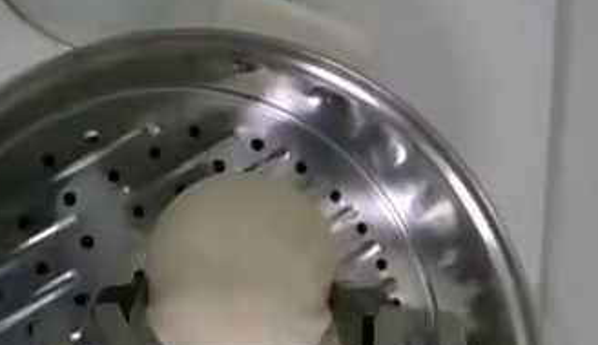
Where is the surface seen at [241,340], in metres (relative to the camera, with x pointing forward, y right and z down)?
(0.215, -0.021, 0.060)

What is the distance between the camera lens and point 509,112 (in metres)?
0.561

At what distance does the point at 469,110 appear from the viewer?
1.793 feet

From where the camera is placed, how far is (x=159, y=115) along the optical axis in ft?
0.931

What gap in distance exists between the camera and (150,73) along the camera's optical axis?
10.34 inches

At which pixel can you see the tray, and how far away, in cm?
[31,282], 26.7 cm

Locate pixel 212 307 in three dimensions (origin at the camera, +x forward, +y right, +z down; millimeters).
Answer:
(216, -32, 49)

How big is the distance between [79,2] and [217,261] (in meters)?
0.299

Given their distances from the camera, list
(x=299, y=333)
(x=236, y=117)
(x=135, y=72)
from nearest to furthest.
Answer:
(x=299, y=333), (x=135, y=72), (x=236, y=117)

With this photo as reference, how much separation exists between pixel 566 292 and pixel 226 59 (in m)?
0.407

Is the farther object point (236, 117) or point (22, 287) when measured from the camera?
point (236, 117)

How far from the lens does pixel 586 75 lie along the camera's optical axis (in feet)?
1.864

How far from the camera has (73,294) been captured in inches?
10.88

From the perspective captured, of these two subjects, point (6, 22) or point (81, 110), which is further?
point (6, 22)

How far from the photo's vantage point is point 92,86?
25.0 cm

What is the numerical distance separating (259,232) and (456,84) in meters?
0.365

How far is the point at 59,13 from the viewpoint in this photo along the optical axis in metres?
0.426
